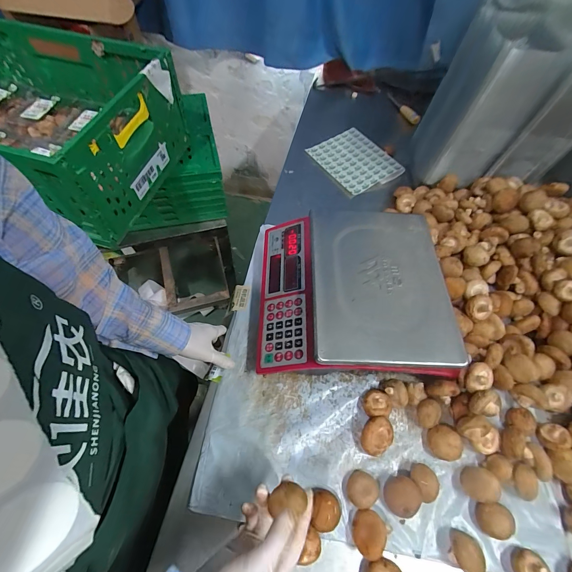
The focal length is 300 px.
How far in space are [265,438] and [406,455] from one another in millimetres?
218

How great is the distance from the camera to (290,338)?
480 millimetres

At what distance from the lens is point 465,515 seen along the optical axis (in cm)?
42.9

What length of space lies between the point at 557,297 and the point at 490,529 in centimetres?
41.5

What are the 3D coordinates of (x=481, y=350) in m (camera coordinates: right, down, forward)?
(0.332, 0.109, 0.511)

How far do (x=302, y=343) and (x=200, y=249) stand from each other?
1195mm

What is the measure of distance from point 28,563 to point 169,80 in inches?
31.19

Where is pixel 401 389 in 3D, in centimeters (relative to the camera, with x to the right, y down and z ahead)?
(18.2, 16.4, 47.5)

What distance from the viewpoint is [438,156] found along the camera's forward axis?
0.730 metres

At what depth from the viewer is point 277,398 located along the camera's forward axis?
0.491 metres

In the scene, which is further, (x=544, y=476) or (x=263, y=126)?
(x=263, y=126)

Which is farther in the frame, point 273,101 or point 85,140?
point 273,101

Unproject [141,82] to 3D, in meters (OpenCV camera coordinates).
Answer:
(-0.283, -0.398, 0.590)

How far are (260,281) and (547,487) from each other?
0.554m

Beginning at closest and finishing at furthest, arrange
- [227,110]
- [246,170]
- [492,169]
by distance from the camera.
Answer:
[492,169] < [227,110] < [246,170]

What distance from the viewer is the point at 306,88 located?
1.252 meters

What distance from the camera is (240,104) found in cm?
133.9

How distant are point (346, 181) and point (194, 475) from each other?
0.723 metres

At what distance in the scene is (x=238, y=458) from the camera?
1.446ft

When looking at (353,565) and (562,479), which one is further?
(562,479)

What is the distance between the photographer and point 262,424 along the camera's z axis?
1.528 feet

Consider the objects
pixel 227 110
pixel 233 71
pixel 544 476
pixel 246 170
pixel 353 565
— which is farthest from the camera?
pixel 246 170

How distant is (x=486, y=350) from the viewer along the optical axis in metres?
0.509
